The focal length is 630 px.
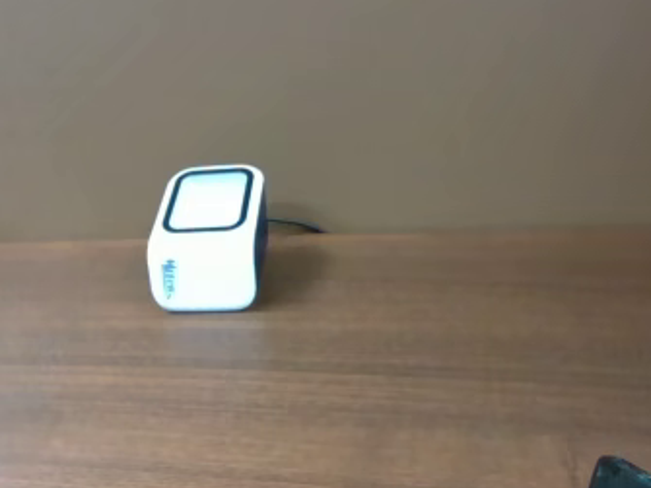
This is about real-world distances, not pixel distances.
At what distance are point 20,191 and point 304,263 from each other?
1.087ft

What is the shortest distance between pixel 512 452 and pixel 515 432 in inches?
0.62

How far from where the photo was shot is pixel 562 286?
0.517m

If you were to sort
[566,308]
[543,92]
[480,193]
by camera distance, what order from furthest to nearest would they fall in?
[480,193] > [543,92] > [566,308]

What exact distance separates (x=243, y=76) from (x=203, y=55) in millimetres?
43

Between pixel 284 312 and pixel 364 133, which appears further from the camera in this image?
pixel 364 133

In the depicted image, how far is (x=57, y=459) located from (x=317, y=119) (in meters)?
0.371

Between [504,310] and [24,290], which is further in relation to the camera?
[24,290]

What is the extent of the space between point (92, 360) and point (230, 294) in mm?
118

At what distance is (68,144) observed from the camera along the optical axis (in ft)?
2.088

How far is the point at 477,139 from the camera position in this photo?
0.589 metres

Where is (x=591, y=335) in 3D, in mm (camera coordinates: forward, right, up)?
(452, 185, -64)

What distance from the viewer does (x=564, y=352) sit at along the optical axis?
0.437 meters

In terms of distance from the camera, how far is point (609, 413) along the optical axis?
379 mm

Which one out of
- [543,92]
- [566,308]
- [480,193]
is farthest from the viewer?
[480,193]

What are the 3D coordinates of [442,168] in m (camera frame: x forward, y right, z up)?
(0.605, 0.109, 0.071)

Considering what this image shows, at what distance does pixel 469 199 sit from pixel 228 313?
25.9cm

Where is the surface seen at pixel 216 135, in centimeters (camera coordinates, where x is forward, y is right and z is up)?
(61.5, -10.7, 10.7)

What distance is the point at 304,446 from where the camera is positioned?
1.205ft

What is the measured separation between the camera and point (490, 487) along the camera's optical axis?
0.333 m

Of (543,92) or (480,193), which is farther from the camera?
(480,193)

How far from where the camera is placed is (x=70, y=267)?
0.621m

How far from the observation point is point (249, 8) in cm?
56.1
